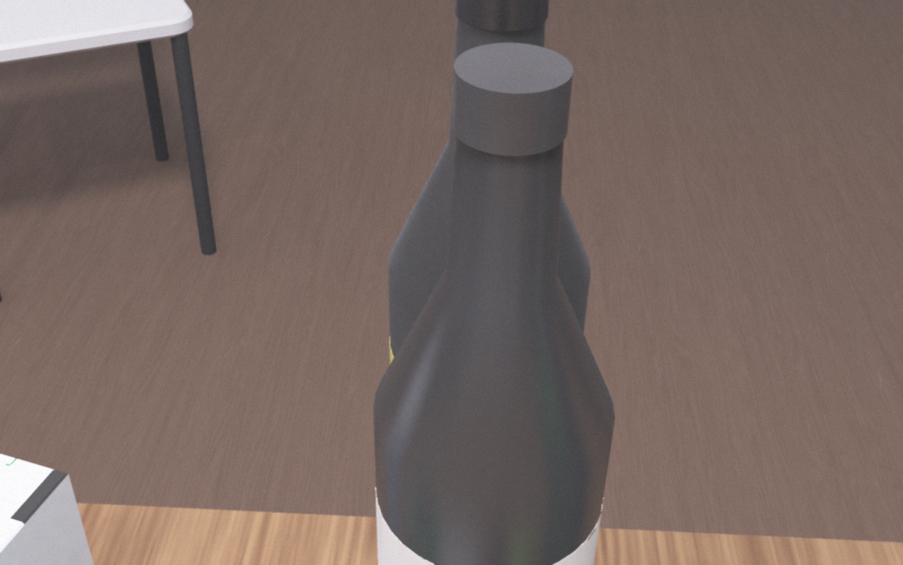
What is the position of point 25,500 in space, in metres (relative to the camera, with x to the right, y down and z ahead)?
(-0.153, 0.078, 0.378)

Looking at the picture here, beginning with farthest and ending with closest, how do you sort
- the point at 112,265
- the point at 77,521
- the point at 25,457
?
the point at 112,265
the point at 25,457
the point at 77,521

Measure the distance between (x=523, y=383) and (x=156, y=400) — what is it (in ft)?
4.716

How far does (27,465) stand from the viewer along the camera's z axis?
0.391m

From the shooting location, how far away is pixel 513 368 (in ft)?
0.966

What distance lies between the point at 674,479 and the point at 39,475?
1.252 meters

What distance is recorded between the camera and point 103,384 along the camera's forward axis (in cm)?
166.9

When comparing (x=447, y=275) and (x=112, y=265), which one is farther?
(x=112, y=265)

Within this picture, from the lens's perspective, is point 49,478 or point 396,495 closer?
point 396,495

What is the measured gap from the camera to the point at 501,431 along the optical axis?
29.8cm

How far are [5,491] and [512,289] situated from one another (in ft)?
0.701

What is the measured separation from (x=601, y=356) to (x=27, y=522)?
1433 millimetres

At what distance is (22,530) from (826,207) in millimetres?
2002

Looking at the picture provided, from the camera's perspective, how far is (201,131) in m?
2.351

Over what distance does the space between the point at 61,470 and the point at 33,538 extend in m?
1.228

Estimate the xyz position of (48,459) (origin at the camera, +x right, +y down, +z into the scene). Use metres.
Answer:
(-0.586, 0.257, 1.536)

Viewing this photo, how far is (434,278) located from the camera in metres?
0.369

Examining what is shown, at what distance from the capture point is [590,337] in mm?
1788

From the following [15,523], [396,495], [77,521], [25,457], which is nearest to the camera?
[396,495]

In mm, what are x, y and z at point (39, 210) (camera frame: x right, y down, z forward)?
(-809, -141, 2074)

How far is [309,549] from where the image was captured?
1.706ft

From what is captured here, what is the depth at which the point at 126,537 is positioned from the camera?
0.523 meters

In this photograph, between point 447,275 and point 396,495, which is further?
point 396,495
